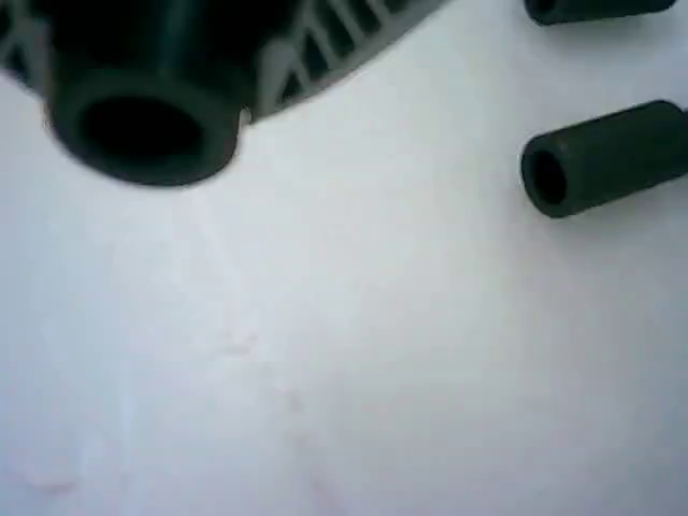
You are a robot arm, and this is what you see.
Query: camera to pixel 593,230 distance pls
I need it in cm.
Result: 20.7 cm
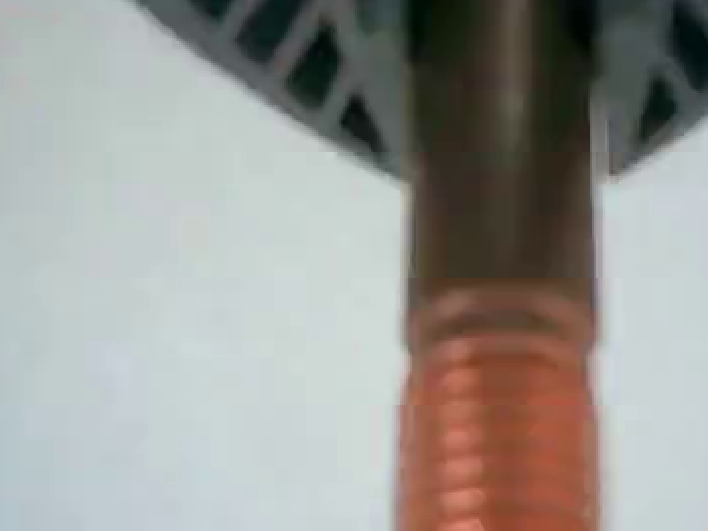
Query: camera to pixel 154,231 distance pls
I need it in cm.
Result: 17.8 cm
